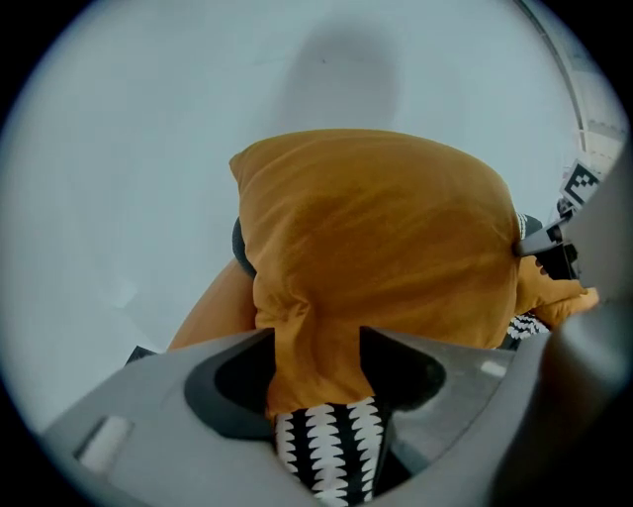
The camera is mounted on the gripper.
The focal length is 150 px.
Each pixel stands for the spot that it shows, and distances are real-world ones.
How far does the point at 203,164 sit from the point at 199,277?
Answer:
Around 27.6 cm.
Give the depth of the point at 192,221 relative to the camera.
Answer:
27.3 cm or so.
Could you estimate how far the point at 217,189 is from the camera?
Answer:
Looks like 25.4 cm.
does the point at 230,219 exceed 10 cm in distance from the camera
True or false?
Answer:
True
